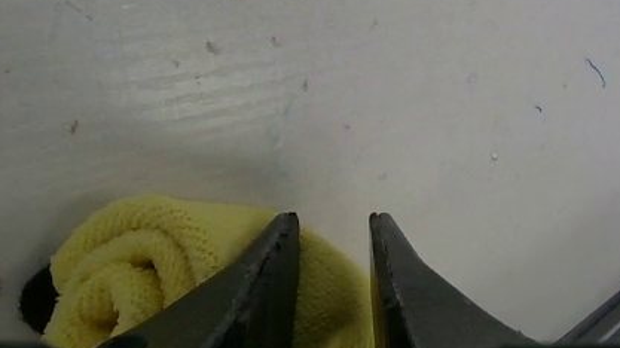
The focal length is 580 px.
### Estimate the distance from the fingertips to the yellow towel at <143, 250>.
I'd put it at 4.8 cm.

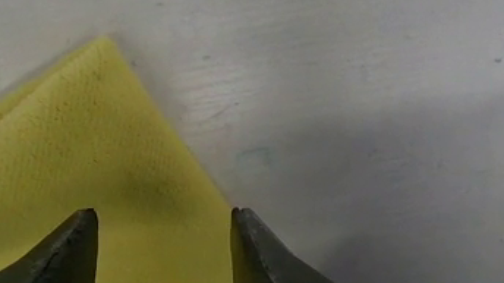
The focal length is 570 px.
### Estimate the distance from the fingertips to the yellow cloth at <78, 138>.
I'd put it at 4.7 cm.

